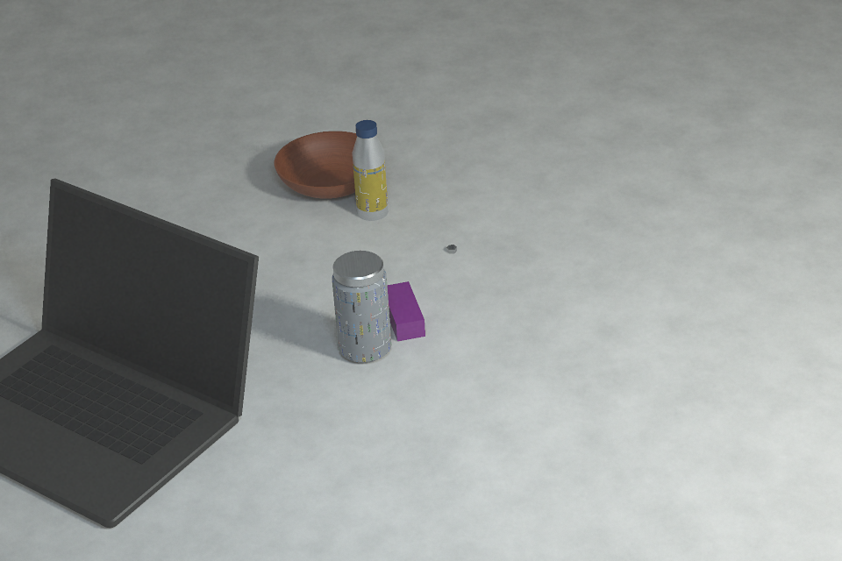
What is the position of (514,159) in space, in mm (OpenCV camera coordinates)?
(141, -182, 2588)

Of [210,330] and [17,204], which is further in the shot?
[17,204]

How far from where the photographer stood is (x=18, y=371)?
2.199m

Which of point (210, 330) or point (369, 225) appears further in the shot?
point (369, 225)

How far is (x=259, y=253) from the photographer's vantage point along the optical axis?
2.415 m

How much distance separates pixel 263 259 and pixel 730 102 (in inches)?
31.69

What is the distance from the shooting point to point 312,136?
259.4cm

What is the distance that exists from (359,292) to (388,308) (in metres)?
0.064

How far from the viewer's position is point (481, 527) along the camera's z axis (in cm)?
194.2

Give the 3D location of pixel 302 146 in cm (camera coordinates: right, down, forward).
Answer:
(-17.9, -20.2, 259.0)

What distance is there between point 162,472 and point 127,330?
23.6 centimetres

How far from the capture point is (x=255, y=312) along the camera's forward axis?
230.1 centimetres

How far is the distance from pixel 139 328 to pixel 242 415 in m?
0.178

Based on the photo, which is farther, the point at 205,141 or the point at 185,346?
the point at 205,141

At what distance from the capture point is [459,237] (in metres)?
2.423

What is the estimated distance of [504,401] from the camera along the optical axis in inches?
83.59

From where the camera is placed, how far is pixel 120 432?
208.9cm
